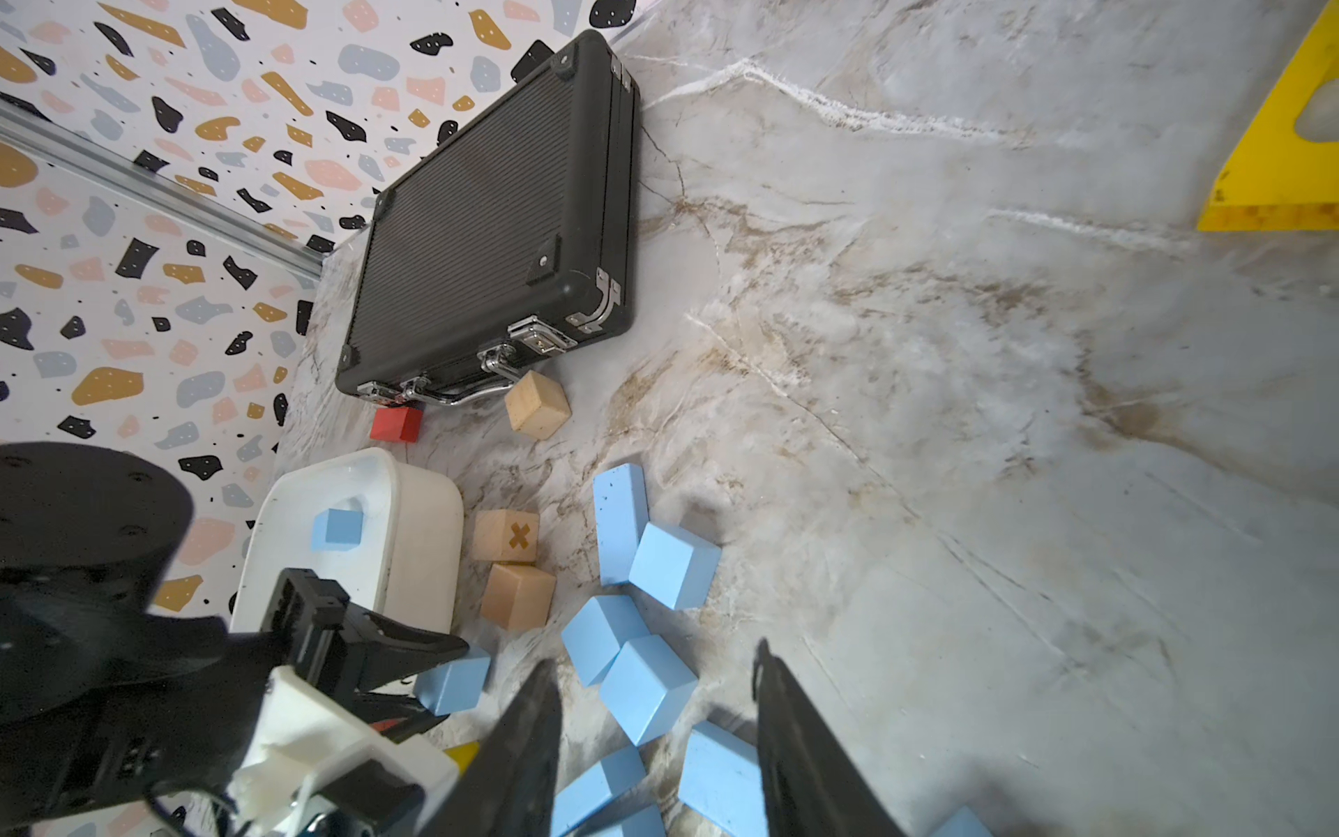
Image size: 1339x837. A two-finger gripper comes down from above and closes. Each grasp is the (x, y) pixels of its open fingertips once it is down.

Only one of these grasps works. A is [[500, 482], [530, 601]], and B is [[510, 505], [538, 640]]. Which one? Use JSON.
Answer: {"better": "B", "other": "finger_hits_object"}

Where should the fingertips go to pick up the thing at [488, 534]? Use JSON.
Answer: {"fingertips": [[515, 502], [532, 643]]}

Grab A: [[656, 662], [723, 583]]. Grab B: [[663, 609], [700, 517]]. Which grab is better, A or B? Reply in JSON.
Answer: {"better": "B", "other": "slips"}

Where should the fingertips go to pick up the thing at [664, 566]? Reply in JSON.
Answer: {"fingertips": [[668, 623], [704, 511]]}

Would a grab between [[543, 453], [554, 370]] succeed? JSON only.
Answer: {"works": false, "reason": "blocked"}

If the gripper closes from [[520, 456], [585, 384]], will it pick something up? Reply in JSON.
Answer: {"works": true}

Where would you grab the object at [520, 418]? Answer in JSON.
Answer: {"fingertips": [[522, 441], [577, 388]]}

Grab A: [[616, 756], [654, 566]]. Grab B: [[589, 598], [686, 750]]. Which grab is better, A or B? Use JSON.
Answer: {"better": "B", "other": "blocked"}

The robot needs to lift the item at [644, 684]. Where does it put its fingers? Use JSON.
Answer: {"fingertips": [[649, 755], [705, 659]]}

